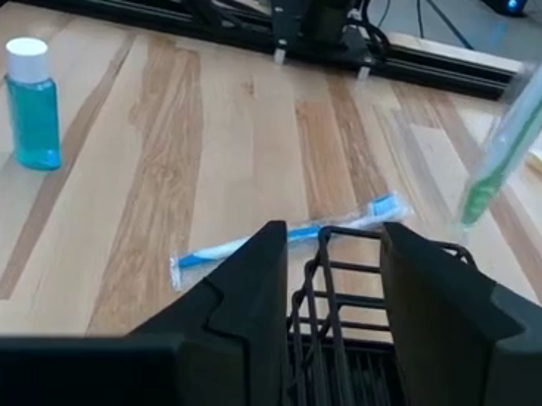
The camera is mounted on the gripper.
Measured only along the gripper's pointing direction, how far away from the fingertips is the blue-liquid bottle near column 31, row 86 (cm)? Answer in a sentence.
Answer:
Counting only the direction the gripper points, the blue-liquid bottle near column 31, row 86 is ahead of the jaw tips by 19.8 cm.
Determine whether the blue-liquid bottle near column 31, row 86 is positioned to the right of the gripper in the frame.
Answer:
no
